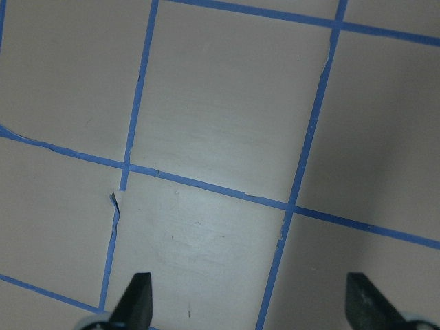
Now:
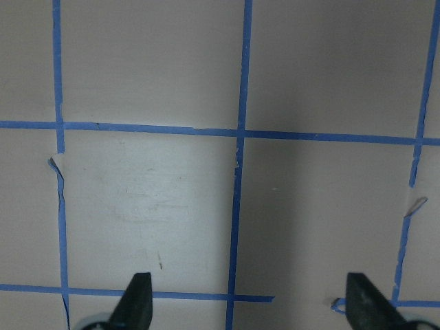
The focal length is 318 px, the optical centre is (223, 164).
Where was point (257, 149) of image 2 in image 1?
[304, 227]
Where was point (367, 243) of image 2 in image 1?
out of view
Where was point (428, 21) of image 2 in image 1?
out of view
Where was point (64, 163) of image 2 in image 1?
[123, 200]
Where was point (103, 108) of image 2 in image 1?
[166, 158]
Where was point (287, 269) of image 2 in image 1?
out of view
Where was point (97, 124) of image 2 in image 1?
[158, 172]
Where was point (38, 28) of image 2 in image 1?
[125, 79]
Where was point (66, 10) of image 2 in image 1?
[151, 67]
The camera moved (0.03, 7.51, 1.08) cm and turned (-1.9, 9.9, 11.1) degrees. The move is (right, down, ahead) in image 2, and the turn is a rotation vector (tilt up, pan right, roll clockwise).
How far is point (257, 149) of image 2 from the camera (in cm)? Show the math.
Same point in image 1: (304, 227)
Lens distortion: small
Corrected for the turn = (304, 227) rotated by (1.9, -9.9, -11.1) degrees = (257, 203)
Shift in y = 203 − 149 = 54 px
Pixels from centre = 203 − 164 = 39 px
Depth = (focal length × move down − pixels from centre × move ahead) / shift = (318 × 7.51 − 39 × 1.08) / 54 = (2388.18 − 42.12) / 54 = 2346.06 / 54 = 43.4 cm
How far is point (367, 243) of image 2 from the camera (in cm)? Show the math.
Same point in image 1: out of view, so can't triangulate
Depth ≈ 45.4 cm
